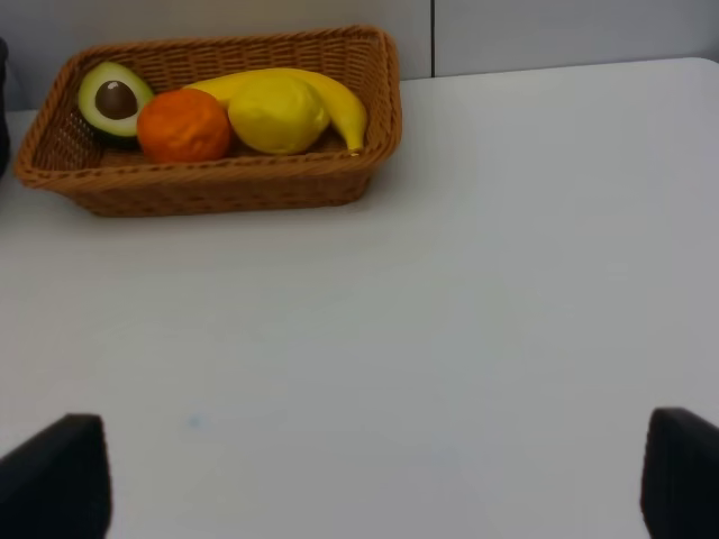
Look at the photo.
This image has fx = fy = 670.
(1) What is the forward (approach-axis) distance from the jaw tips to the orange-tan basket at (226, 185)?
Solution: around 402 millimeters
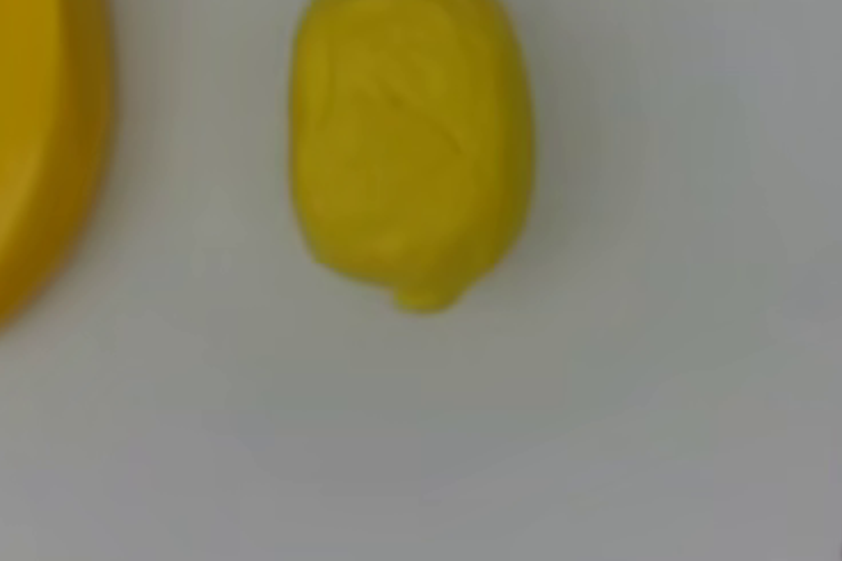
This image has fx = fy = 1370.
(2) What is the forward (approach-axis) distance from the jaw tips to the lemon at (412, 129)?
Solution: around 181 millimeters
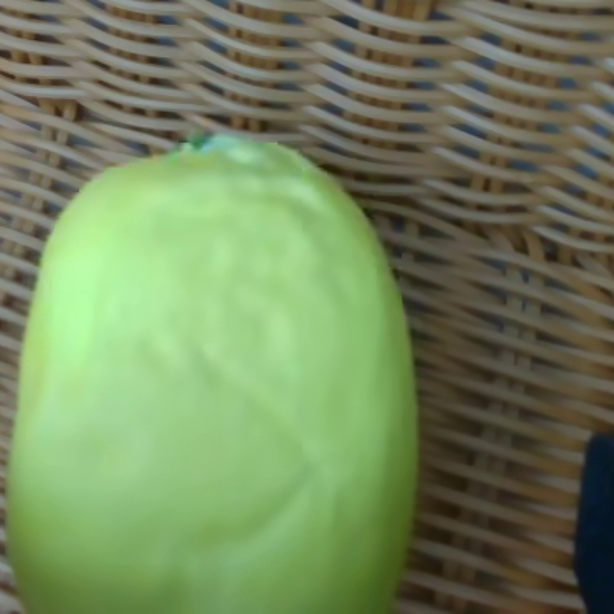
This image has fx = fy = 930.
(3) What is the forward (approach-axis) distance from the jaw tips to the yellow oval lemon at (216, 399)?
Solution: around 9 millimeters
